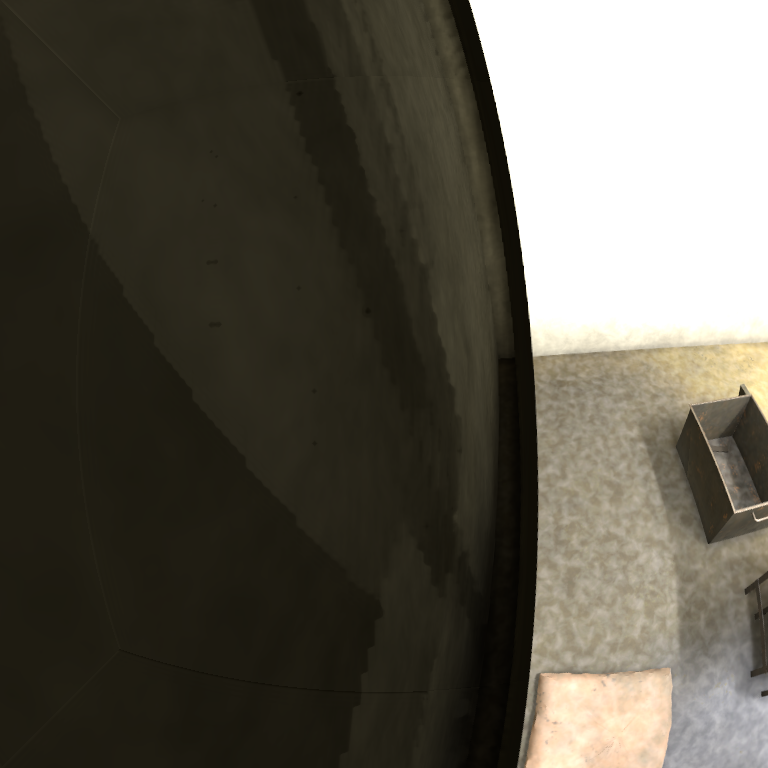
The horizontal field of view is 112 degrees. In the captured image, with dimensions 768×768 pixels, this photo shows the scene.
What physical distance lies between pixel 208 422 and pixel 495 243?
6.012ft

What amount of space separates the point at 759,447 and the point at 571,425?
92.3 cm

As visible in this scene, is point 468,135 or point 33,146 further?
point 468,135

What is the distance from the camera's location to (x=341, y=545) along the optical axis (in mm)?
212

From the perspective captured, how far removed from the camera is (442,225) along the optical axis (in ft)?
2.10

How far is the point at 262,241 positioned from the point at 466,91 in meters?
1.62

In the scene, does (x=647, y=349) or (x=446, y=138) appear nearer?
(x=446, y=138)

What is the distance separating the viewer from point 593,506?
137.9 cm

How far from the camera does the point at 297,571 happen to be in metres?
0.17

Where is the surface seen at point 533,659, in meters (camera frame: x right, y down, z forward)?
(0.504, 0.930, 1.029)

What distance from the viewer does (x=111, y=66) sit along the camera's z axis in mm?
73

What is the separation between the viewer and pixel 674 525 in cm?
117.9

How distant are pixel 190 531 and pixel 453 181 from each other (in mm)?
998

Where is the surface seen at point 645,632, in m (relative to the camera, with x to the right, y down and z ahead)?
(0.899, 0.855, 0.945)

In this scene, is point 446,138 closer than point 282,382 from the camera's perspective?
No

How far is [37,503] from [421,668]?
1.413 ft

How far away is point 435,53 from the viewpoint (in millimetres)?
1043

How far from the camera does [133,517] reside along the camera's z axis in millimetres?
91

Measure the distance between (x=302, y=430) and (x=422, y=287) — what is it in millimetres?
308

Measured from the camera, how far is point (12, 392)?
0.06 metres

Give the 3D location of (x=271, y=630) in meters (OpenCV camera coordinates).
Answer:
(-0.048, 0.106, 0.141)

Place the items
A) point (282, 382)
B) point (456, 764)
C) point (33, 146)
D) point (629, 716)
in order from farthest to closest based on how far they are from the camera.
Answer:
1. point (629, 716)
2. point (456, 764)
3. point (282, 382)
4. point (33, 146)

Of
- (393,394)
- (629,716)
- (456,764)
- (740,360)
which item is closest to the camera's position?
(393,394)
